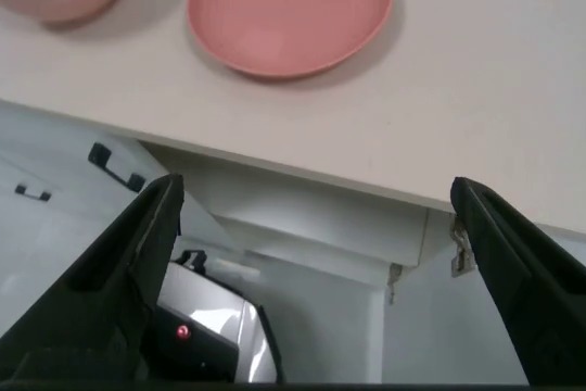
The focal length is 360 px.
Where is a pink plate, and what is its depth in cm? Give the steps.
Location: (277, 38)
Opposite edges: (196, 38), (371, 38)
Size in pixels = 371 − 196 = 175 px
True size ≈ 14.7 cm
Distance = focal length × true size ÷ size in pixels = 360 × 14.7 ÷ 175 = 30.2 cm
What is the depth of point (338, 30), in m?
0.318
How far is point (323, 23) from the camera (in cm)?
32.3
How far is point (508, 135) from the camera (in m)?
0.270
